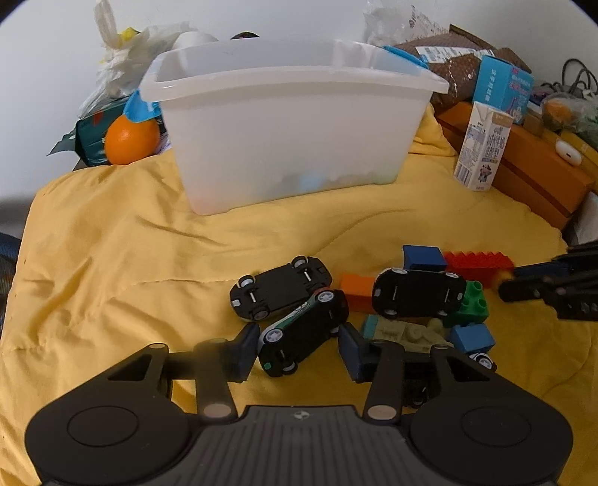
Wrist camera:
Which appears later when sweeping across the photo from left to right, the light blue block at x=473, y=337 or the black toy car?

the light blue block

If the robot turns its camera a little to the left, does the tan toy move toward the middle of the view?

no

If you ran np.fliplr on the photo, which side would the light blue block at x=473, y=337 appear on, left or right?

left

